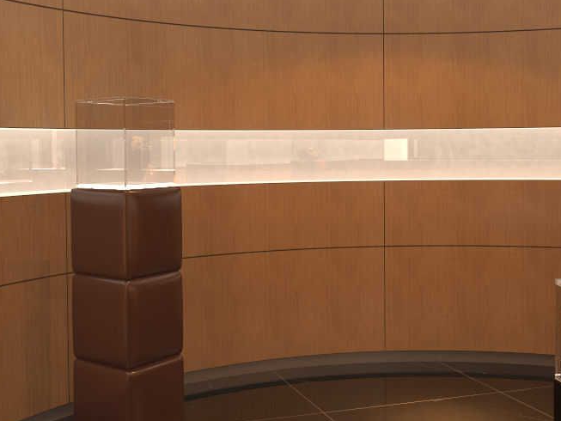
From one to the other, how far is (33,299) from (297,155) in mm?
2284

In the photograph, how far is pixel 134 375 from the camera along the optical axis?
13.6ft

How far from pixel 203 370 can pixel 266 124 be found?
6.22ft

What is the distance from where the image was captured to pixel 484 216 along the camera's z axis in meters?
6.08

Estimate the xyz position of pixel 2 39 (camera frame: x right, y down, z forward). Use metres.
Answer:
(-1.61, -0.99, 4.27)

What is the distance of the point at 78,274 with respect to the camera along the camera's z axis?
4303mm

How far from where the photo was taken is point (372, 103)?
5977mm

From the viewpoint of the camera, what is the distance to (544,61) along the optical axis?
591 cm

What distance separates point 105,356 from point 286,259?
202 centimetres

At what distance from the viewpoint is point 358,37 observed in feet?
19.4

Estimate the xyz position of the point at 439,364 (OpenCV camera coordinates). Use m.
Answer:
(1.24, 1.21, 6.16)

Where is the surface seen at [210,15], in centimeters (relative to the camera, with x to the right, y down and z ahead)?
(-51, -142, 545)

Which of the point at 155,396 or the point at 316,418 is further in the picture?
the point at 316,418

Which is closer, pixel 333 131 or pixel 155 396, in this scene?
pixel 155 396

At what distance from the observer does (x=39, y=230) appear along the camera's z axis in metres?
4.58

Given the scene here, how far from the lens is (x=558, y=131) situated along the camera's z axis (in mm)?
5937

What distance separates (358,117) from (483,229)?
4.31 feet

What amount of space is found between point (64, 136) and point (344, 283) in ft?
8.24

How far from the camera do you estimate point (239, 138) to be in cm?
565

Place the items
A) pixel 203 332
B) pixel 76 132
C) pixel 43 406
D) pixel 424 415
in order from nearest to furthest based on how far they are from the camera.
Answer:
pixel 76 132
pixel 43 406
pixel 424 415
pixel 203 332

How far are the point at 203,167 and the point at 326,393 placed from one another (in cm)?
182

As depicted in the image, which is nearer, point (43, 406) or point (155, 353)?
point (155, 353)

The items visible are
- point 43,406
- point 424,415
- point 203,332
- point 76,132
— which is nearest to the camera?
point 76,132
